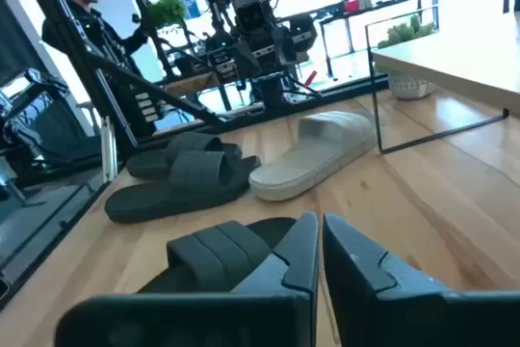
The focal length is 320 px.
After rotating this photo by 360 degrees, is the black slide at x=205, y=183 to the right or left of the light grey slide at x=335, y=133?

Left

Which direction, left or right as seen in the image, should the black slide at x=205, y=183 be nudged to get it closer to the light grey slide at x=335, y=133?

Right

